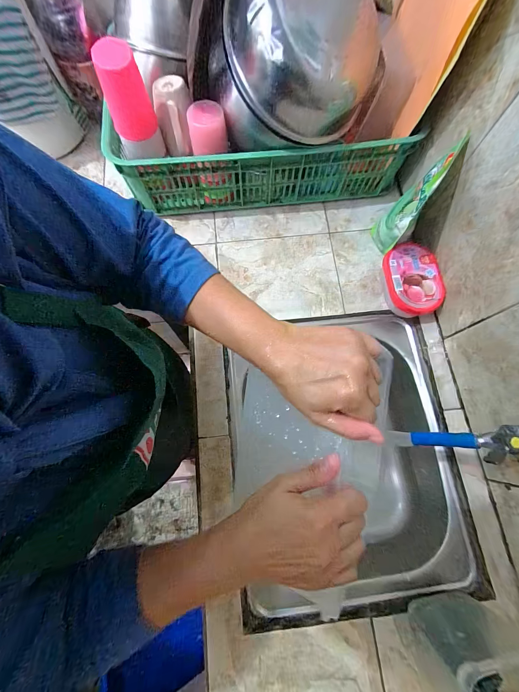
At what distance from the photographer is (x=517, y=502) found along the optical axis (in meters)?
0.42

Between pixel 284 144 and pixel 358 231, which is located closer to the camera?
pixel 284 144

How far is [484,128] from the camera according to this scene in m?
0.41

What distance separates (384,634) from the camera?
16.49 inches

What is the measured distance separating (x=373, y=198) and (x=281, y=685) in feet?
2.92

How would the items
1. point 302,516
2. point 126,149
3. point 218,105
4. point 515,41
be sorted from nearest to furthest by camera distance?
point 302,516, point 515,41, point 218,105, point 126,149

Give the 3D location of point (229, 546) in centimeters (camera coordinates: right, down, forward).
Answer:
(-2.6, 17.6, 24.4)

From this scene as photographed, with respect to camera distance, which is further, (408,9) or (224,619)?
(408,9)

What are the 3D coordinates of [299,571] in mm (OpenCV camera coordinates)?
(33, 185, 228)

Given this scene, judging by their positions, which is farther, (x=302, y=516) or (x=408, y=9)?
(x=408, y=9)

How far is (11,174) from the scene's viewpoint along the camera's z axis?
182 millimetres

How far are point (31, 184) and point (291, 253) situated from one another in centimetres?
47.3

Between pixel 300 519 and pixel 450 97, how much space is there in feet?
2.19

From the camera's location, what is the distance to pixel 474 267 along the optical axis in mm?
454

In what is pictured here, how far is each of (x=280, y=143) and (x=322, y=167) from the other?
0.10m

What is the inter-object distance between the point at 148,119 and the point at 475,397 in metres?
0.75

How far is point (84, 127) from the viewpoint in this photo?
2.015ft

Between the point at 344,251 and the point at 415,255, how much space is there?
0.450 ft

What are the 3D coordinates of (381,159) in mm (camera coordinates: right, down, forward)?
(238, -363, 542)

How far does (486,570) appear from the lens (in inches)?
17.46

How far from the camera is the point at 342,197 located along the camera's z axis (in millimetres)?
622

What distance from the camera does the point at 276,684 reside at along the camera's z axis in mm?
399

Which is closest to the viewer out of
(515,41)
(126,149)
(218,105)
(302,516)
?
(302,516)
